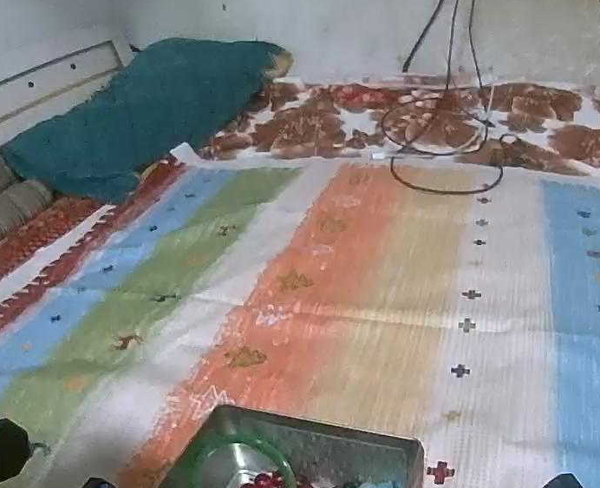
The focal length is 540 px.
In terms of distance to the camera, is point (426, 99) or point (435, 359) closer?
point (435, 359)

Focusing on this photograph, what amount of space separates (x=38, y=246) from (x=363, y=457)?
67.1cm

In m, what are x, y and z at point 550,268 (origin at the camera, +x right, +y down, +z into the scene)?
(0.274, 0.020, 0.544)

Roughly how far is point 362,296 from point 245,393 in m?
0.17

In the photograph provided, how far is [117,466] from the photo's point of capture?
1.209 feet

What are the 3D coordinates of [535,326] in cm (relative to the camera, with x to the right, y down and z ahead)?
(22.0, 7.1, 46.1)

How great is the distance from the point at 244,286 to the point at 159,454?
0.791 ft

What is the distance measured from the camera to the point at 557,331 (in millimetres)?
448

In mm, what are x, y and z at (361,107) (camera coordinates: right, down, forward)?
(125, -289, 1095)

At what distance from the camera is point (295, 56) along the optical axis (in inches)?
48.91

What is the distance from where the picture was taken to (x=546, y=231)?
0.62m

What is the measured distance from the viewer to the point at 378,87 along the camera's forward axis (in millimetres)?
1156

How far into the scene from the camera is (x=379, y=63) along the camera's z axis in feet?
3.85

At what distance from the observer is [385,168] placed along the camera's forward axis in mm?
836

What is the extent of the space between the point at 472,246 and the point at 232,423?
0.38 meters

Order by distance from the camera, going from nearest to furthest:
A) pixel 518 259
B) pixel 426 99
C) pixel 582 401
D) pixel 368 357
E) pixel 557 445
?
pixel 557 445
pixel 582 401
pixel 368 357
pixel 518 259
pixel 426 99

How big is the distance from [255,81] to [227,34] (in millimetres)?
190

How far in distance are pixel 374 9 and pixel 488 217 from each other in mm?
673

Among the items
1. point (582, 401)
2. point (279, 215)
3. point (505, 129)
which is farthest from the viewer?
point (505, 129)

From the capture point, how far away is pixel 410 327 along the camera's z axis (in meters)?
0.49

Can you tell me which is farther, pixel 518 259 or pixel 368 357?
pixel 518 259

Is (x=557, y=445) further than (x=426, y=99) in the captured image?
No

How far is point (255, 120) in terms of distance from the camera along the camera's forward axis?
111.9 cm
